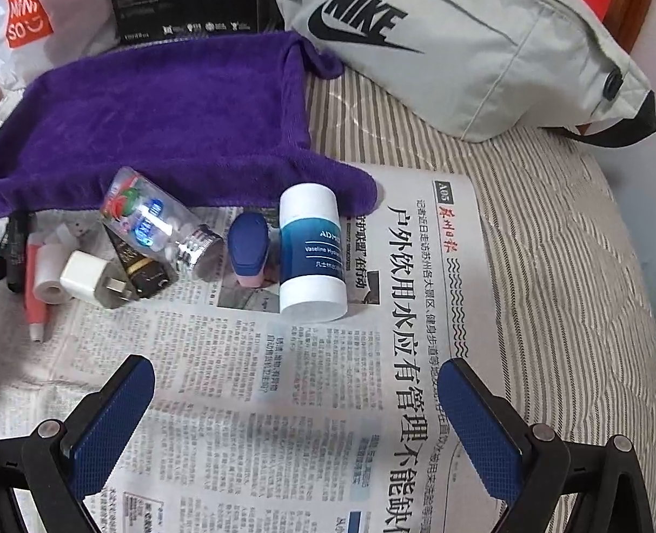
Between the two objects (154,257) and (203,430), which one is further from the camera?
(154,257)

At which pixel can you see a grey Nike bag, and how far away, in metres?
(451,41), 0.212 metres

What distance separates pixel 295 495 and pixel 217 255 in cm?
14.2

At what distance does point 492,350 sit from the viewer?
0.190 meters

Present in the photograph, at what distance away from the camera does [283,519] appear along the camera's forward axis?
0.131m

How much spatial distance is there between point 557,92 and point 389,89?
0.541 feet

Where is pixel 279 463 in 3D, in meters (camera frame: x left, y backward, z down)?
(0.022, -0.144, 0.098)

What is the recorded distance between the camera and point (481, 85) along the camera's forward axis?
225 millimetres

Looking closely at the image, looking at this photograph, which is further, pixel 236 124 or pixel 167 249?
pixel 236 124

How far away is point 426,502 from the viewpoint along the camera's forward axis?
5.65 inches

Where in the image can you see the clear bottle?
[154, 225]

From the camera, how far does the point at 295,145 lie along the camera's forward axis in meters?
0.198

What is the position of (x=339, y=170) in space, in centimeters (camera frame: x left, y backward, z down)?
(-0.8, -20.1, -6.0)

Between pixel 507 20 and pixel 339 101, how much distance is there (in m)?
0.178

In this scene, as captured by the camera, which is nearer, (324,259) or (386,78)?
(324,259)

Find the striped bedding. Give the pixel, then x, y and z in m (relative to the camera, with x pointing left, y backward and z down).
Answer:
[560, 247], at (-0.209, -0.244, -0.016)

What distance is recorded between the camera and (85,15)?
0.836ft

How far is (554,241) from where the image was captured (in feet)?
0.811

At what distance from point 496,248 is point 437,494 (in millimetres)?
175

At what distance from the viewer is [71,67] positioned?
0.256 metres
